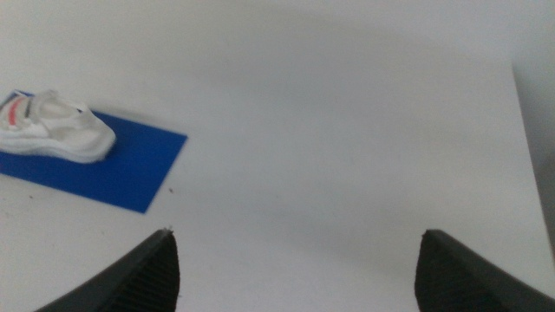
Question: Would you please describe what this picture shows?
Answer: A white shoe rests on a flat blue mat at the left of a plain, pale surface, with two dark gripper fingers visible at the bottom edge.

Question: Quick one: lateral offset from the jaws to the shoe at pixel 52,130?
Answer: left by 8.4 inches

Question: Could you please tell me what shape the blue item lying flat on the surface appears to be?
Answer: The blue item appears to be a rectangle.

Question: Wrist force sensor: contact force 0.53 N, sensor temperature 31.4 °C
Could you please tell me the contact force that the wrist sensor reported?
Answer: The wrist sensor reported a contact force of 0.53 N.

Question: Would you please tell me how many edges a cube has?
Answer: A cube has 12 edges.

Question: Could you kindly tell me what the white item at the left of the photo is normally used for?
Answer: Wearing on a foot

